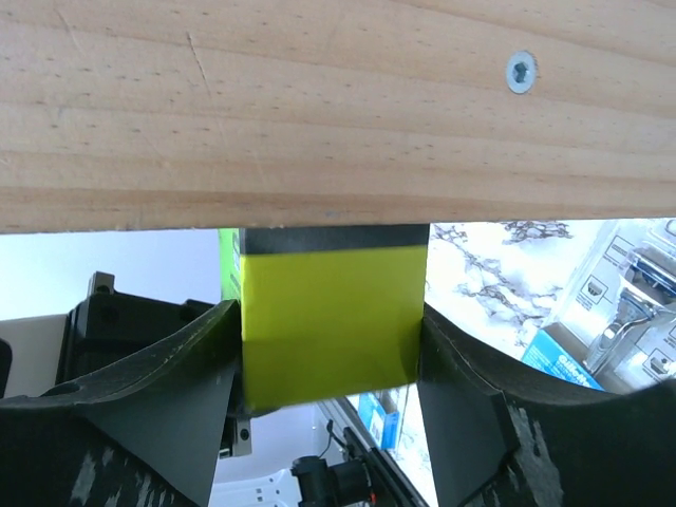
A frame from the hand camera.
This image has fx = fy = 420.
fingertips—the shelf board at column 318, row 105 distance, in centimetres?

Approximately 8.3 cm

